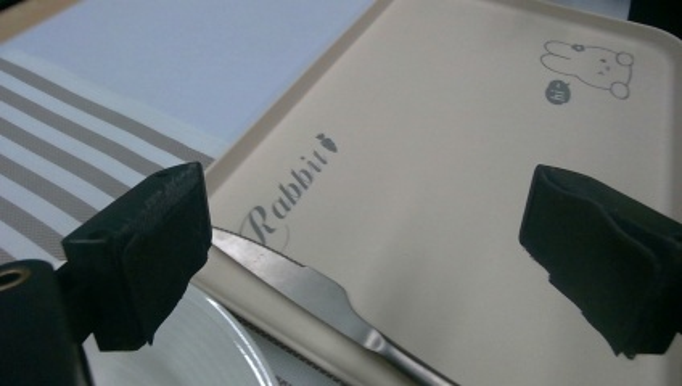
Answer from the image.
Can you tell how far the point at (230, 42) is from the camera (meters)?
0.327m
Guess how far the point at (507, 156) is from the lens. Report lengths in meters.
0.245m
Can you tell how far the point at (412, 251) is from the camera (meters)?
0.202m
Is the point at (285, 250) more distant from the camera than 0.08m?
Yes
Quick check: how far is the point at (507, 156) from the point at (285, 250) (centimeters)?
16.6cm
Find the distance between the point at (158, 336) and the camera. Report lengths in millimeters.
148mm
